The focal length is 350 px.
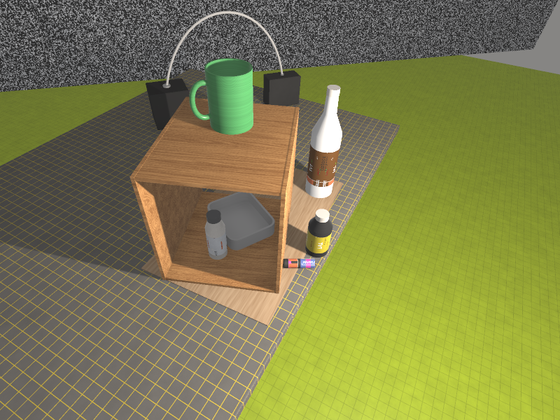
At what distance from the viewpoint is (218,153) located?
622 mm

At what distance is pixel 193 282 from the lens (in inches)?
29.50

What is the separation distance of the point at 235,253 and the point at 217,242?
0.071 m

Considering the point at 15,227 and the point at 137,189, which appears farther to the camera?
the point at 15,227

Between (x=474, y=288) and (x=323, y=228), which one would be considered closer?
(x=323, y=228)

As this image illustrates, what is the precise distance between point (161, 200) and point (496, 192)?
243.4 centimetres

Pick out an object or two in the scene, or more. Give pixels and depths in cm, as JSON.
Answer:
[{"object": "battery", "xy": [299, 263], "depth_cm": 77.9}, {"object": "bottle", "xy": [215, 235], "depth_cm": 73.7}, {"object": "tray", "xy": [243, 219], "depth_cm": 88.5}, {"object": "mug", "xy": [227, 95], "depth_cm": 61.6}]

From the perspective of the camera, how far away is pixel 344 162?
1.106 m

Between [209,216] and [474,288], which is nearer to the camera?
[209,216]

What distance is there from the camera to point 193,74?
1549 mm

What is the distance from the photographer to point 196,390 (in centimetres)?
59.6

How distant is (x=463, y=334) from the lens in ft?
5.324

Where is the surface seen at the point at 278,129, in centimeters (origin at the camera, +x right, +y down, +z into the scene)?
(-0.3, -16.0, 69.2)

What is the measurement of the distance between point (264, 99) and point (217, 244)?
0.794 metres

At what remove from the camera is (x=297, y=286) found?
75.8 cm

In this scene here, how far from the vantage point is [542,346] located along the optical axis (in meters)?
1.598

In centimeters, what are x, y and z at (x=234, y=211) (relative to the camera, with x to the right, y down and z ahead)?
(-11.7, 0.3, 90.6)

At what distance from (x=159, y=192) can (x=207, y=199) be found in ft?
0.888
